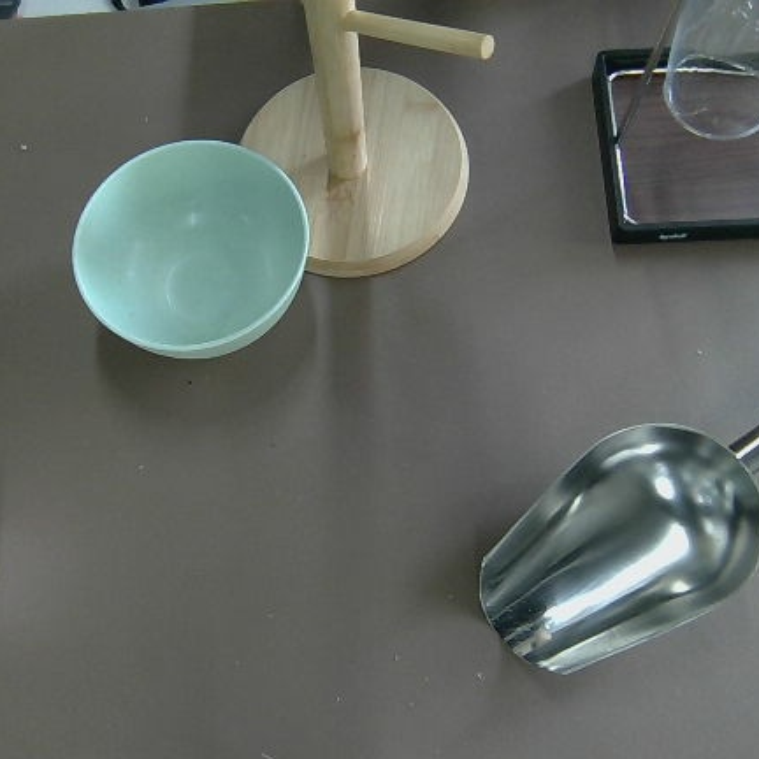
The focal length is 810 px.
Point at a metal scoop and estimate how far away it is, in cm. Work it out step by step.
Pixel: (642, 536)
Opposite edges: (632, 427), (756, 559)
Span in pixels = √((756 - 632)² + (559 - 427)²) = 181 px
Real span ≈ 8.6 cm
Distance from the camera = focal length × real span / span in pixels = 810 × 8.6 / 181 = 38.5 cm
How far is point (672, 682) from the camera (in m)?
0.420
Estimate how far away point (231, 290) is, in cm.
49.5
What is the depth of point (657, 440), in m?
0.421
